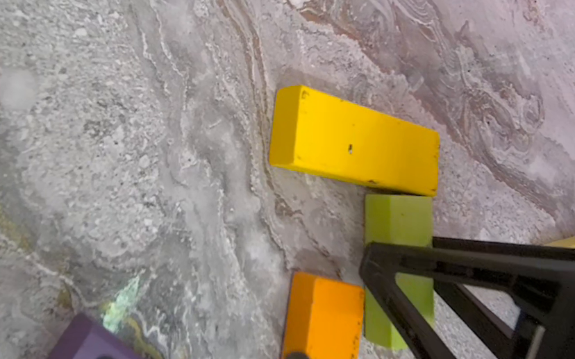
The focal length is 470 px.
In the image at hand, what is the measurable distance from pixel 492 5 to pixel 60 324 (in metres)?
0.29

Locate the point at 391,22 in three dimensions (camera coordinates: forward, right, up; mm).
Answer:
(243, 51, 76)

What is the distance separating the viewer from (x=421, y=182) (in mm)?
231

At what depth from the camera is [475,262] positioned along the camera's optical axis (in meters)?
0.18

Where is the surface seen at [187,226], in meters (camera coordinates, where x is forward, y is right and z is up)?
(0.166, -0.036, -0.015)

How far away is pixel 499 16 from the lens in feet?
1.03

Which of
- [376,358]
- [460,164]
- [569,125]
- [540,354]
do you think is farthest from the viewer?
[569,125]

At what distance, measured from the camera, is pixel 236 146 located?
7.08 inches

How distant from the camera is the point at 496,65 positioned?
30.8 cm

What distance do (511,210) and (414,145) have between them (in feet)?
0.39

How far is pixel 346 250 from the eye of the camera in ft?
0.72

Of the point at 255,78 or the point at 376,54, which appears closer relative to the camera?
the point at 255,78

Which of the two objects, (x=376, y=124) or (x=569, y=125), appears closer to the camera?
(x=376, y=124)

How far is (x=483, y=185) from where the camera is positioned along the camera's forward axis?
0.30m

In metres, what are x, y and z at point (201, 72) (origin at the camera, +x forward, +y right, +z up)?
(0.168, -0.033, 0.037)

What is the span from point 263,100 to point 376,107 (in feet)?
0.23

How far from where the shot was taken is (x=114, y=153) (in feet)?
0.48

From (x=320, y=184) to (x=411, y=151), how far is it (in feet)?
0.15

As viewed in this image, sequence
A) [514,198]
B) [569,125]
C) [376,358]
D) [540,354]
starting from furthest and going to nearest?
[569,125] → [514,198] → [376,358] → [540,354]

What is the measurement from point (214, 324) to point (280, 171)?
60 mm

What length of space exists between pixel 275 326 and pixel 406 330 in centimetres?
4.9

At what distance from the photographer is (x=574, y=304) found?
151 mm

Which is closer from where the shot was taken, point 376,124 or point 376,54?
point 376,124
